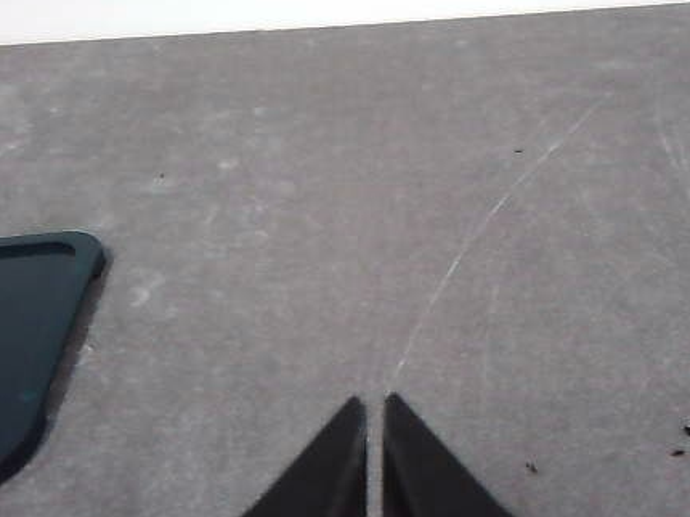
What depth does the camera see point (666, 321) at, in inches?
12.4
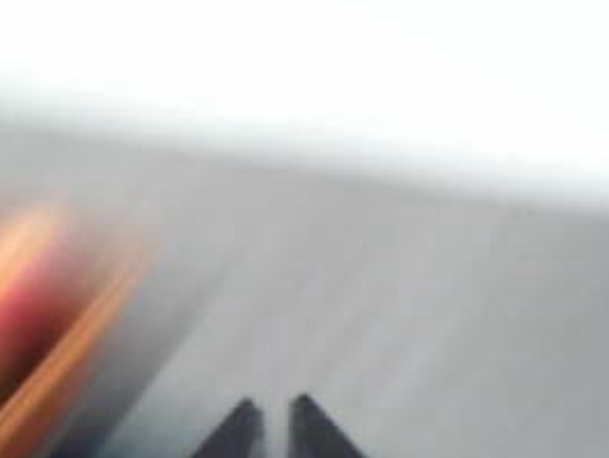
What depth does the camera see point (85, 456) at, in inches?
22.9
